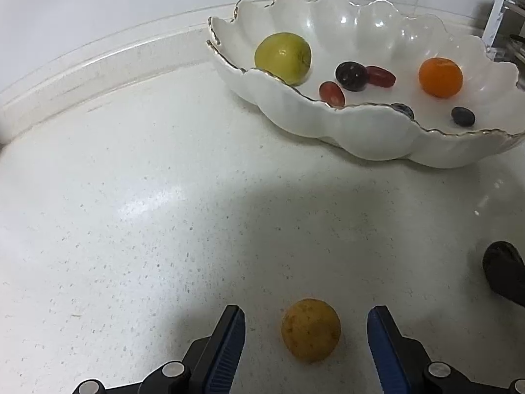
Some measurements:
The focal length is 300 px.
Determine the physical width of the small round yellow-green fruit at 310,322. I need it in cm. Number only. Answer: 2.5
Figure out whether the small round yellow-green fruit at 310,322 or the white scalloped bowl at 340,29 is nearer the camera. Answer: small round yellow-green fruit
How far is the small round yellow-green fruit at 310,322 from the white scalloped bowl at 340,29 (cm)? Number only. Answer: 31.9
